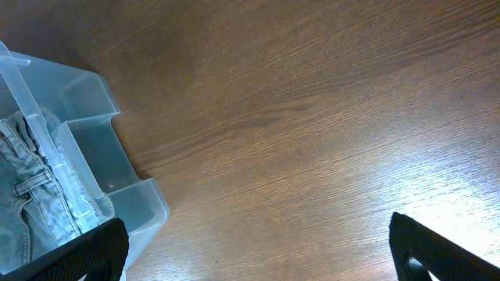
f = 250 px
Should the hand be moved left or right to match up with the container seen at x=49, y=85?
Left, judging by the image.
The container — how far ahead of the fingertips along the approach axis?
25.1 centimetres or so.
